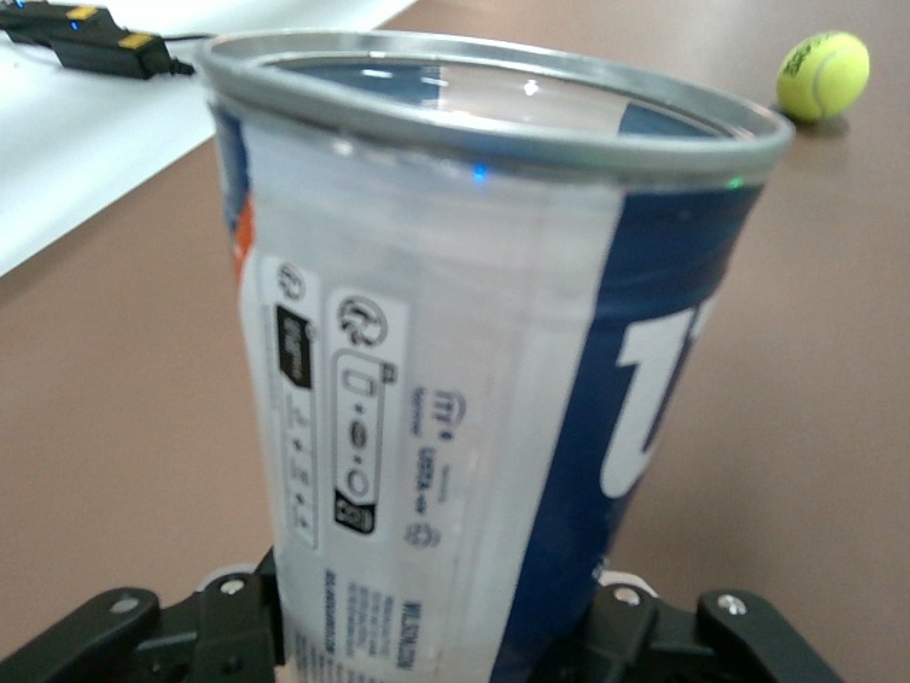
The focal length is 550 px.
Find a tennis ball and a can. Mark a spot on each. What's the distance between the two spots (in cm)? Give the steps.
Tennis ball: pixel (822, 77), depth ≈ 46.8 cm
Can: pixel (485, 231), depth ≈ 6.3 cm
Difference across the image ≈ 37.7 cm
Depth difference = 46.8 - 6.3 = 40.5 cm
Total distance = sqrt(difference across the image^2 + depth difference^2) = sqrt(37.7^2 + 40.5^2) = 55.3 cm
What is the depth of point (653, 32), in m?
0.642
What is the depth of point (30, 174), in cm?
45.5
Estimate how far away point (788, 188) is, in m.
0.435
